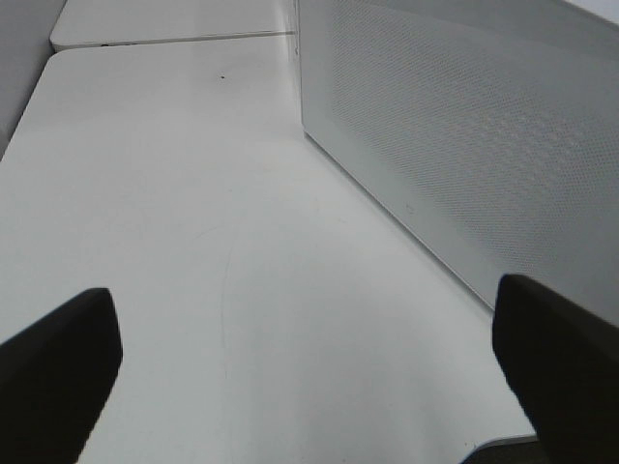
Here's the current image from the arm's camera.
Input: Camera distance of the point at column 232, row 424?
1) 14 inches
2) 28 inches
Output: 1
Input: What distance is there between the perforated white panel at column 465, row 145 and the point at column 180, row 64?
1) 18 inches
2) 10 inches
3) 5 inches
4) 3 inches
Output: 1
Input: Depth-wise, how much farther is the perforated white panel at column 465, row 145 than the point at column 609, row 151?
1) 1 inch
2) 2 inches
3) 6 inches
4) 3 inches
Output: 4
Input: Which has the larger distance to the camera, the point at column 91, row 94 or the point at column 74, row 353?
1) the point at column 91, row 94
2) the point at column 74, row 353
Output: 1
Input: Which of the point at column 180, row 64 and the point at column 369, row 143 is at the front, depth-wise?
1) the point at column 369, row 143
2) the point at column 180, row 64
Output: 1
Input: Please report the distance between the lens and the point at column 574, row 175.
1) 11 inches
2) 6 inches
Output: 1
